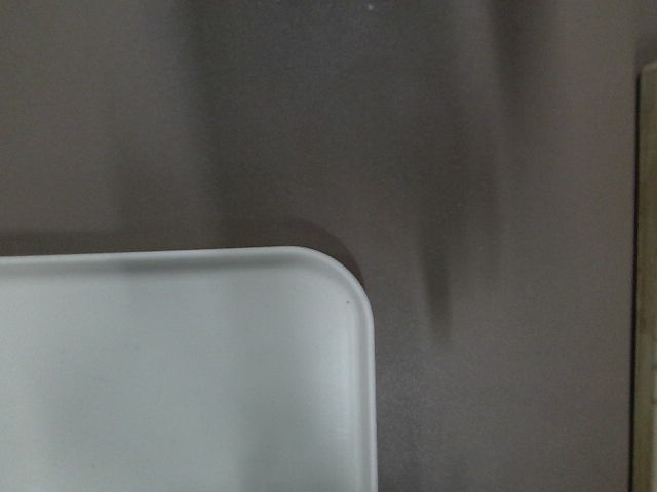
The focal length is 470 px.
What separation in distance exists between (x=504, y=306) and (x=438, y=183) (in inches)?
2.37

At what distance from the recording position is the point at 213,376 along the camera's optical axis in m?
0.21

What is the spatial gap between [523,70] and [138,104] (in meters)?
0.16

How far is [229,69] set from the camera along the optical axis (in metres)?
0.19

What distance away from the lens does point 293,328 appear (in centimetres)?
20.3

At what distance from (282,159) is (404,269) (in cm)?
6.9

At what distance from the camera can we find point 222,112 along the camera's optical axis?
0.19m

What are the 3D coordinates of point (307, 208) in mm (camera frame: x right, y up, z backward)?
(-9, 15, -198)

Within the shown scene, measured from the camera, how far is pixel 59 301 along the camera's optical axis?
0.20 meters

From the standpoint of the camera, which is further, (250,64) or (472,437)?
(472,437)

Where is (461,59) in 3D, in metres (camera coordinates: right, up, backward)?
(0.053, 0.074, -0.191)

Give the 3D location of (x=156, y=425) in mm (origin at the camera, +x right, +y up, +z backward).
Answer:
(-76, -80, -209)

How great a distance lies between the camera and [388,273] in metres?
0.20

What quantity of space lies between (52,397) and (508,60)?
240mm

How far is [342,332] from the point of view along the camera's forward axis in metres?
0.20

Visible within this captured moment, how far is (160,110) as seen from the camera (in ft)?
0.63

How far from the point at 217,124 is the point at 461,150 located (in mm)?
100

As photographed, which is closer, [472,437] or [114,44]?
[114,44]

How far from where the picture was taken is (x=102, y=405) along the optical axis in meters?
0.21

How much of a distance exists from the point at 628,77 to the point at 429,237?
4.04 inches
